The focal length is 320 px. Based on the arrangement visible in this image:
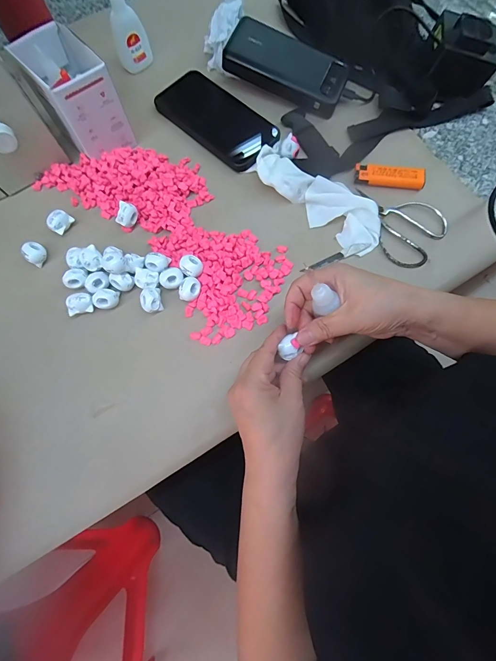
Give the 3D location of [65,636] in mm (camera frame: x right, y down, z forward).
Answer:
(-352, 592, 632)

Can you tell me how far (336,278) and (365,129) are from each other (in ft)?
0.854

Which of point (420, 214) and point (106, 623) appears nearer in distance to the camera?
point (420, 214)

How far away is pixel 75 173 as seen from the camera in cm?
39.1

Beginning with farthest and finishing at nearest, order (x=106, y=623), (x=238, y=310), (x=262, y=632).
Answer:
(x=106, y=623)
(x=238, y=310)
(x=262, y=632)

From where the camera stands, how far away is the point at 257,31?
1.339 ft

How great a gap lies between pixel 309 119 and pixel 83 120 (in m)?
0.274

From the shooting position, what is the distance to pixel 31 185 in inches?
15.78

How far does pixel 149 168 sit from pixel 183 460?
0.325 m

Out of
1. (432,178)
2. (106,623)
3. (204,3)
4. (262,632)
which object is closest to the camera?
(262,632)

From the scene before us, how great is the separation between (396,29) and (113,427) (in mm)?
568

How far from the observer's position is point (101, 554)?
0.804 meters

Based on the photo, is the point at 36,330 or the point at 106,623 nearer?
the point at 36,330

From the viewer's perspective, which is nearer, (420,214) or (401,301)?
(401,301)

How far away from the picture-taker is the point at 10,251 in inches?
15.03

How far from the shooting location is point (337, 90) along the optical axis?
40.7cm

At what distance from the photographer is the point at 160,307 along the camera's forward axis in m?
0.349

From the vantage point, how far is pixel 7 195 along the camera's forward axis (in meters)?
0.397

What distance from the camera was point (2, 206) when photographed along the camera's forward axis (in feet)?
1.292

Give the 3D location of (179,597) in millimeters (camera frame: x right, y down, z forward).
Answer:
(-197, 764, 931)

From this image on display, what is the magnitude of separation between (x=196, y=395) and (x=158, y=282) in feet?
0.418

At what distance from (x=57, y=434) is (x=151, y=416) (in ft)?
0.298

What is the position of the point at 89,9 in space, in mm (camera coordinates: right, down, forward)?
(-244, -495, 496)
